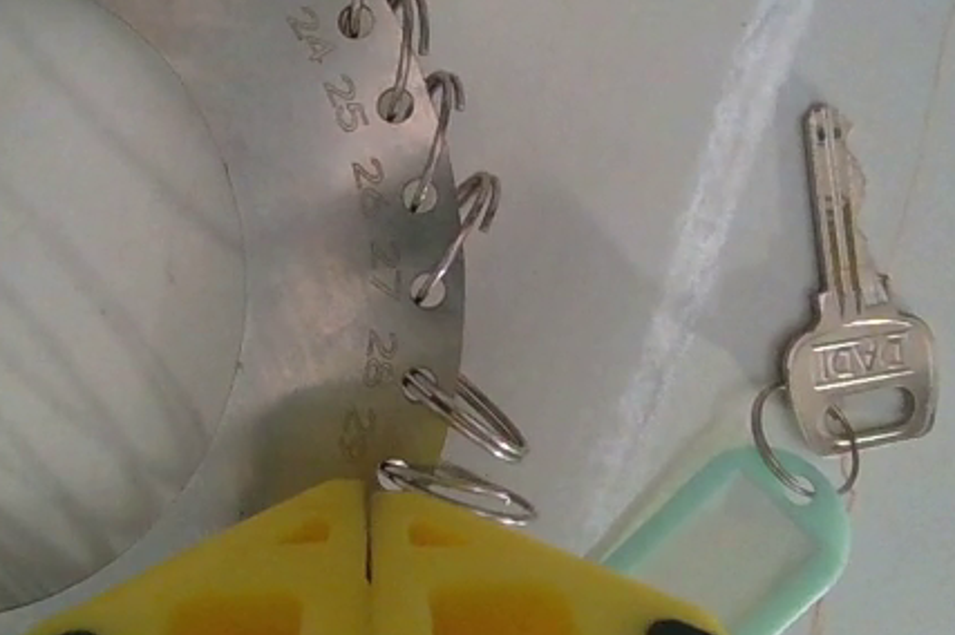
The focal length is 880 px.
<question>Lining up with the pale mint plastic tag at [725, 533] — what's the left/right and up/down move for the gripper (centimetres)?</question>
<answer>5.3 cm right and 2.9 cm down to line up with the pale mint plastic tag at [725, 533].</answer>
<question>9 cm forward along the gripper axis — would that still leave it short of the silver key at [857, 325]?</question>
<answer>No.</answer>
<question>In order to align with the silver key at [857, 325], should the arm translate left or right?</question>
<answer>Hmm, right.</answer>
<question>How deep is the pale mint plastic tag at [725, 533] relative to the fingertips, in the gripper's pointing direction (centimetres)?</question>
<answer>2.8 cm forward.</answer>
